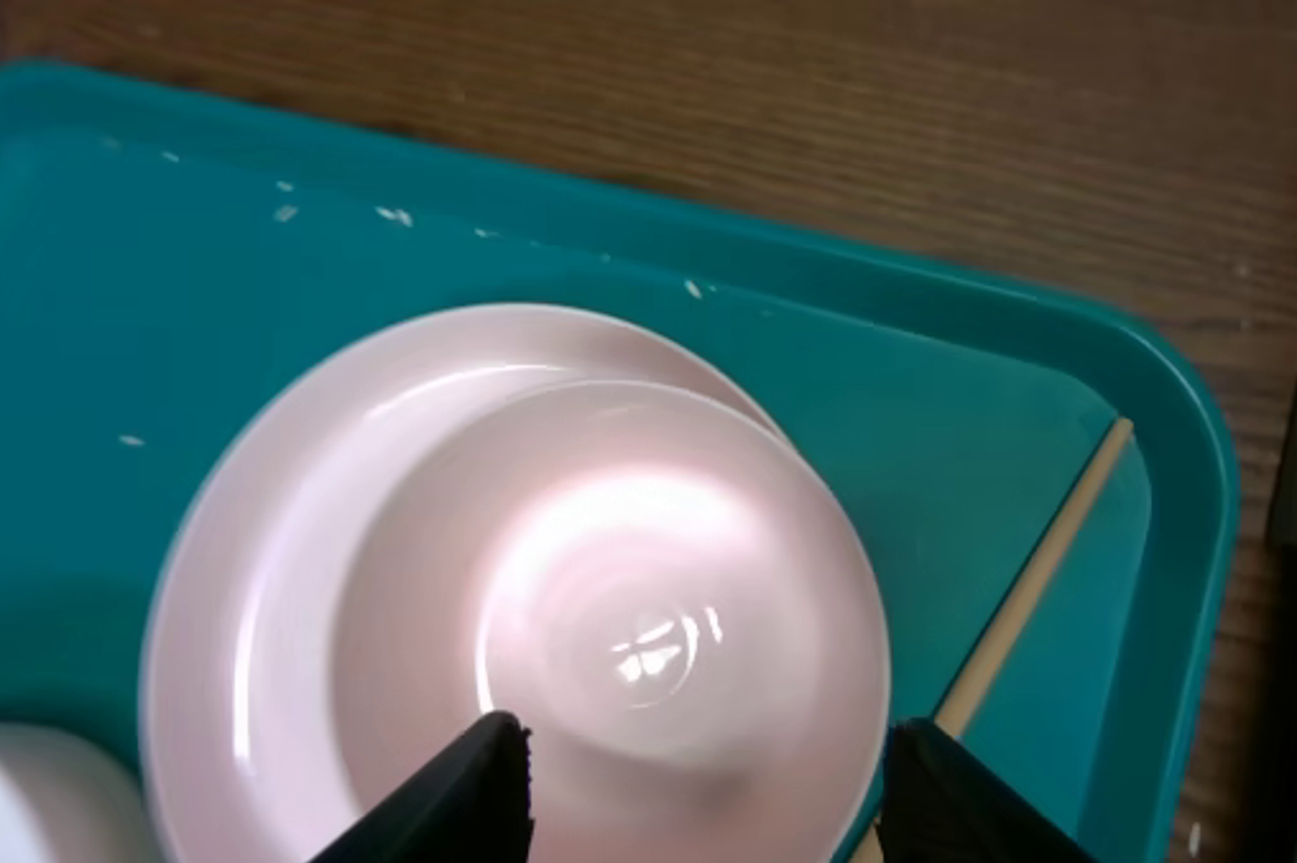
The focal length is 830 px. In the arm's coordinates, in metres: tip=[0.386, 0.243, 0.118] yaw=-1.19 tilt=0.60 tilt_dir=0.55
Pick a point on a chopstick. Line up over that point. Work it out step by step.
Chopstick: at (974, 680)
Spot straight below the gripper: (756, 669)
Offset right in the picture ≈ 0.054 m
Offset up in the picture ≈ -0.002 m
Picture right, in the arm's axes = (cos(yaw), sin(yaw)) = (cos(-1.19), sin(-1.19)) = (0.372, -0.928)
Picture up, in the arm's axes = (-sin(yaw), cos(yaw)) = (0.928, 0.372)
Move = offset right · picture right + offset up · picture up = 0.054 · (0.372, -0.928) + (-0.002) · (0.928, 0.372) = (0.018, -0.051) m
Goal = tip + move = (0.386, 0.243) + (0.018, -0.051) = (0.404, 0.192) m
Distance to move = √(0.018² + (-0.051)²) = 0.054 m
Already lined up (within 0.02 m)? 0.054 ≥ 0.02, so no
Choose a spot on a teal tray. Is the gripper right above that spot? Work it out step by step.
Teal tray: at (162, 238)
Spot straight below the gripper: (756, 669)
Offset right in the picture ≈ -0.191 m
Offset up in the picture ≈ 0.129 m
Picture right, in the arm's axes = (cos(yaw), sin(yaw)) = (cos(-1.19), sin(-1.19)) = (0.372, -0.928)
Picture up, in the arm's axes = (-sin(yaw), cos(yaw)) = (0.928, 0.372)
Move = offset right · picture right + offset up · picture up = -0.191 · (0.372, -0.928) + 0.129 · (0.928, 0.372) = (0.049, 0.225) m
Goal = tip + move = (0.386, 0.243) + (0.049, 0.225) = (0.435, 0.468) m
Distance to move = √(0.049² + 0.225²) = 0.230 m
Lined up (within 0.02 m)? 0.230 ≥ 0.02, so no
